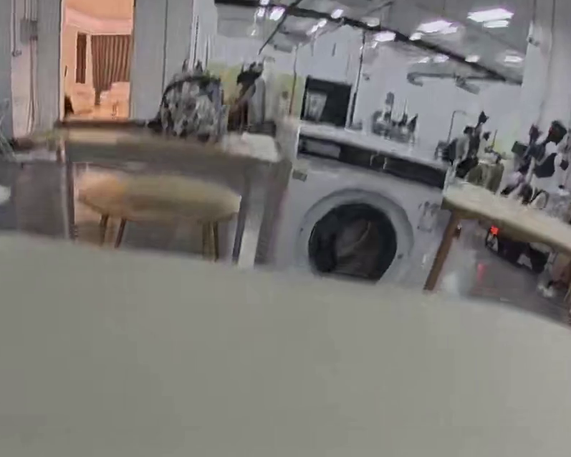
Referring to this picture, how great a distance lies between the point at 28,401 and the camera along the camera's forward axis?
1.290 ft

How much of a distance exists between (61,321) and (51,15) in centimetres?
651.2

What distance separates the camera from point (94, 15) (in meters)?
5.60

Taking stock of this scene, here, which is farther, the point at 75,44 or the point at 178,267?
the point at 75,44

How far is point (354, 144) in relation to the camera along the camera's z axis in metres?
1.44

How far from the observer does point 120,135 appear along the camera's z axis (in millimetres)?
1468

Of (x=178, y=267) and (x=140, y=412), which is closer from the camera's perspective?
(x=140, y=412)

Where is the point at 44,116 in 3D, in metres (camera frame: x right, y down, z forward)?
(-3.575, -1.971, 5.592)

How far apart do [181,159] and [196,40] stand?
219.81 inches

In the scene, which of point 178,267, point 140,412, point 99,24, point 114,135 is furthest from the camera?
point 99,24

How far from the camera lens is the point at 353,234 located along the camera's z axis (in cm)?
158.4

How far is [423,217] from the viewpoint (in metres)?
1.55

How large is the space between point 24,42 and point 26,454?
642.9cm

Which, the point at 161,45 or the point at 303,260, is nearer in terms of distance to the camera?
the point at 303,260

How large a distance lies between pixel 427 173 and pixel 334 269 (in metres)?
0.51

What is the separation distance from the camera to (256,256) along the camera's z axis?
1.69 metres

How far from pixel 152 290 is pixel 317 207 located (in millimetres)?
868

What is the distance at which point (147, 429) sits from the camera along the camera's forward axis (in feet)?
1.38

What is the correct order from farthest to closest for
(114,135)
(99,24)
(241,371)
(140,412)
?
1. (99,24)
2. (114,135)
3. (241,371)
4. (140,412)

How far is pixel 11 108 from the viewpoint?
188.92 inches

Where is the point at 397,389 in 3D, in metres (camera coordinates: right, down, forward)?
(0.198, 0.248, 0.642)

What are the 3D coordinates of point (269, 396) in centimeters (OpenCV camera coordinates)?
(-1.5, 23.2, 54.4)

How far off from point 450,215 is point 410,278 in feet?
1.00
